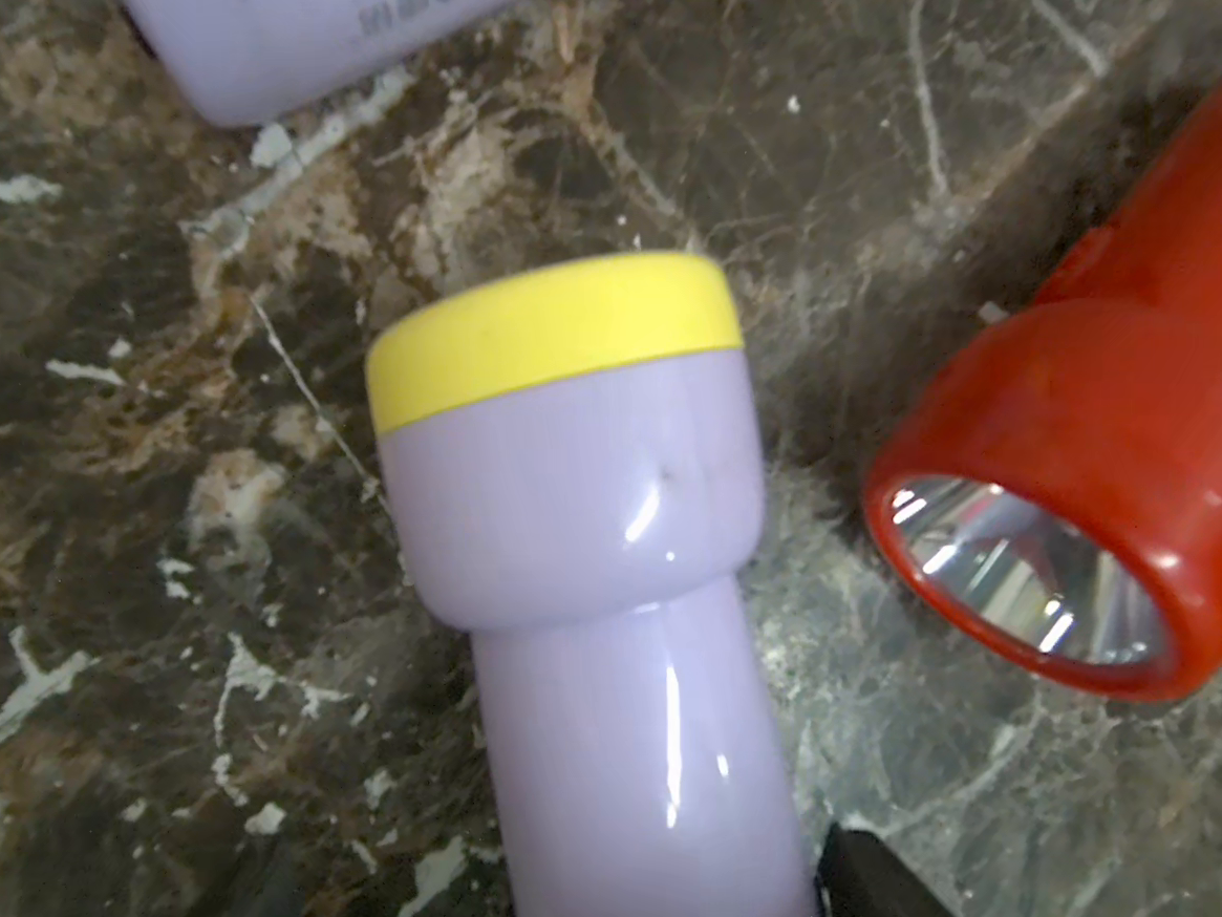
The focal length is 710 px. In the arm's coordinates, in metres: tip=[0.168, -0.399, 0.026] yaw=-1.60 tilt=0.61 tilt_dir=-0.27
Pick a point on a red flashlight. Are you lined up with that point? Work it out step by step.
Red flashlight: pixel (1093, 476)
Going straight down, the gripper lands at: (556, 872)
Gap right in the image ≈ 0.057 m
Gap up in the image ≈ 0.048 m
Image right, in the arm's axes = (cos(yaw), sin(yaw)) = (cos(-1.60), sin(-1.60)) = (-0.029, -1.000)
Image up, in the arm's axes = (-sin(yaw), cos(yaw)) = (1.000, -0.029)
Move = gap right × image right + gap up × image up = 0.057 × (-0.029, -1.000) + 0.048 × (1.000, -0.029) = (0.046, -0.058) m
Target = tip + move = (0.168, -0.399) + (0.046, -0.058) = (0.214, -0.457) m
Distance to move = √(0.046² + (-0.058)²) = 0.074 m
Lined up (within 0.02 m)? 0.074 ≥ 0.02, so no
